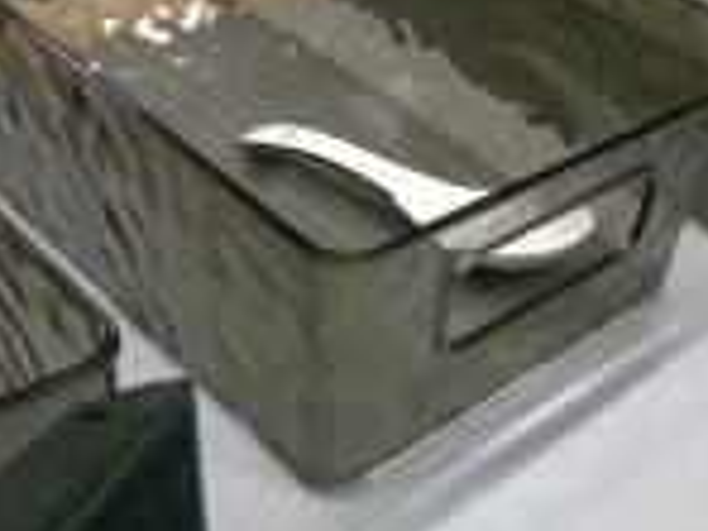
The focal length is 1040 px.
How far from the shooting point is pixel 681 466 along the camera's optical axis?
0.28 meters

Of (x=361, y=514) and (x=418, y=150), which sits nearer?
(x=361, y=514)

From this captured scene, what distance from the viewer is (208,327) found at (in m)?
0.27

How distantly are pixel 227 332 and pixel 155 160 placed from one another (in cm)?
4.5

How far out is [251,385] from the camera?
26.8 cm

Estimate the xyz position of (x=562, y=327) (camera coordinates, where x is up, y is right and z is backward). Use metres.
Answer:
(-0.018, 0.062, -0.302)

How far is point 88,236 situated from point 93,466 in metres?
0.24

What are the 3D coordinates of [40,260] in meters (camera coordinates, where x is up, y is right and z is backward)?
(0.000, -0.060, -0.213)

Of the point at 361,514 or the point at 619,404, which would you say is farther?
the point at 619,404

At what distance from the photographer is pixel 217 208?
0.802ft

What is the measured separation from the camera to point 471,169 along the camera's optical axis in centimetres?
38.7

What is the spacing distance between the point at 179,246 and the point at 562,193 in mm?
96

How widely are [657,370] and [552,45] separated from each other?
4.49 inches

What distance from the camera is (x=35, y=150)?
0.32 meters

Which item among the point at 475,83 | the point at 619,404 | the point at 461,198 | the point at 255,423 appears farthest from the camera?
the point at 475,83

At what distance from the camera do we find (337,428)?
0.25 metres

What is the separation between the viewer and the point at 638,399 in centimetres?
30.0

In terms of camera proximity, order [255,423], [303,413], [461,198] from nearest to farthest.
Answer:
1. [303,413]
2. [255,423]
3. [461,198]

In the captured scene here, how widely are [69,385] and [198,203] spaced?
7.4 centimetres

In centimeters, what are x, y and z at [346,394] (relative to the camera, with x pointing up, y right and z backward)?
(-3.1, -0.1, -24.6)

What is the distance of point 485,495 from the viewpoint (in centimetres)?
26.8

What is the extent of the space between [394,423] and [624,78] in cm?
13.9

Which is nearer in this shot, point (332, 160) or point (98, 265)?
point (98, 265)
